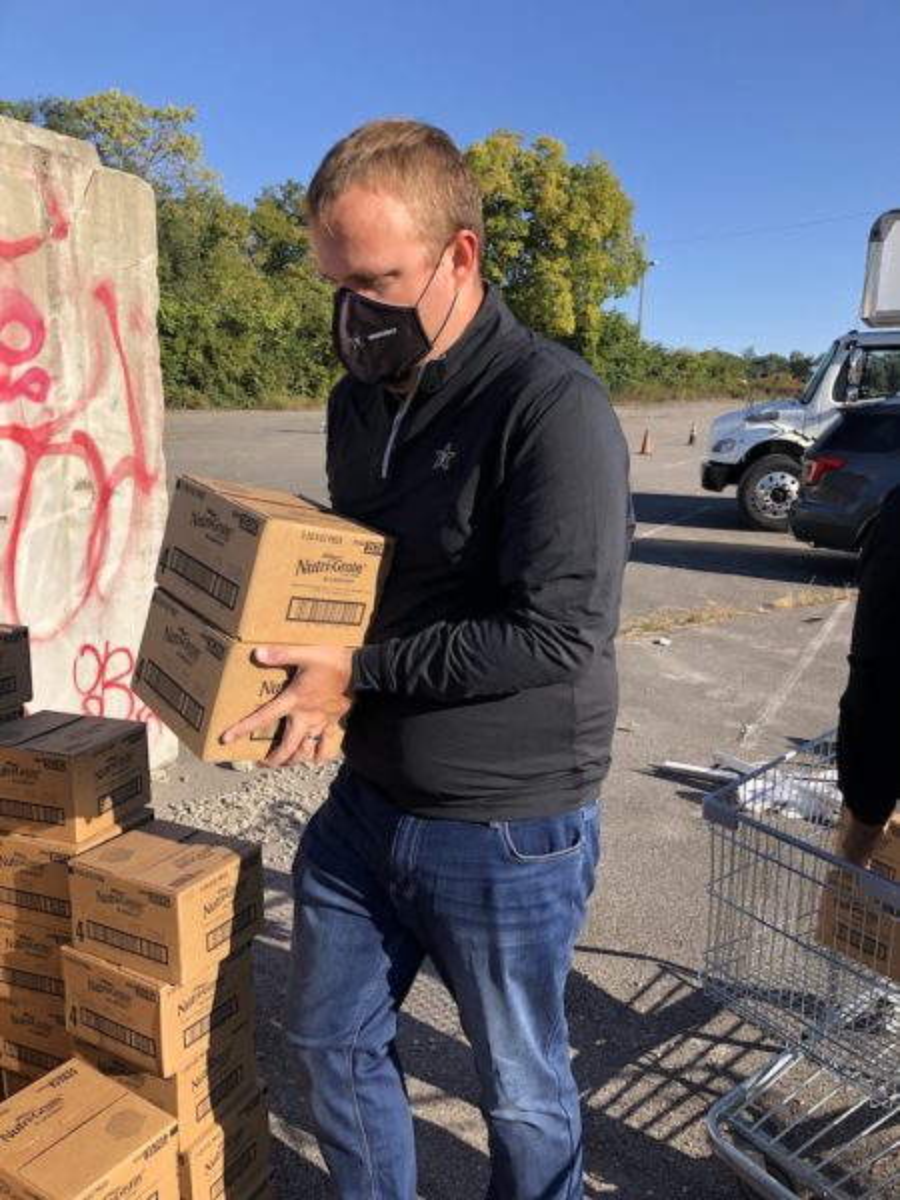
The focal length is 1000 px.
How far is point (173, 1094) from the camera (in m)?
2.162
